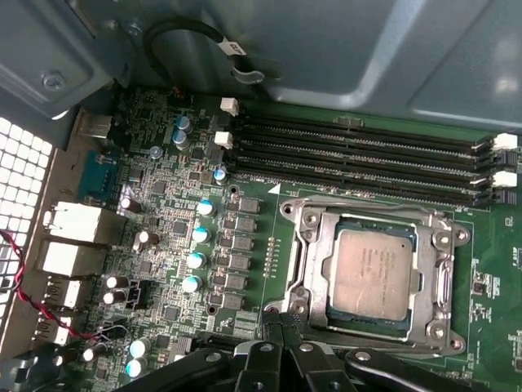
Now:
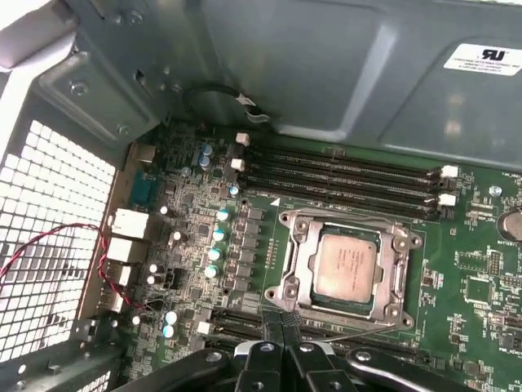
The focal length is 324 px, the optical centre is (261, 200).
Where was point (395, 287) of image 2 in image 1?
[438, 297]
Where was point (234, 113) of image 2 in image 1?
[217, 70]
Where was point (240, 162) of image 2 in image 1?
[226, 135]
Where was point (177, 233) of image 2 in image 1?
[144, 234]
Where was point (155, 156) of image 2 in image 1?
[111, 130]
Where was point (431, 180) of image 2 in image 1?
[478, 155]
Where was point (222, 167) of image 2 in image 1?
[203, 146]
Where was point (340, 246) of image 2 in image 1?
[363, 244]
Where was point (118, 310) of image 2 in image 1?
[63, 343]
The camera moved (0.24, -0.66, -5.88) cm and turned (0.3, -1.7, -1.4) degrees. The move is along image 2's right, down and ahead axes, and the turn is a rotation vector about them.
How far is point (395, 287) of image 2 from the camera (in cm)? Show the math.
Same point in image 1: (438, 297)
Lens distortion: small
Corrected for the turn = (438, 297) rotated by (-0.3, 1.7, 1.4) degrees = (448, 305)
Disparity in x = 448 − 395 = 53 px
Pixels from centre = 448 − 261 = 187 px
Depth = (focal length × move right − pixels from centre × move ahead) / disparity = (324 × 0.24 − 187 × (-5.88)) / 53 = (77.76 − (-1099.56)) / 53 = 1177.32 / 53 = 22.2 cm
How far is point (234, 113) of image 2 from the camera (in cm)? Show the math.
Same point in image 1: (217, 70)
Lens distortion: small
Corrected for the turn = (217, 70) rotated by (-0.3, 1.7, 1.4) degrees = (230, 71)
Disparity in y = 71 − 113 = -42 px
Pixels from centre = 71 − 200 = -129 px
Depth = (focal length × move down − pixels from centre × move ahead) / disparity = (324 × (-0.66) − (-129) × (-5.88)) / (-42) = (-213.84 − 758.52) / (-42) = -972.36 / (-42) = 23.2 cm
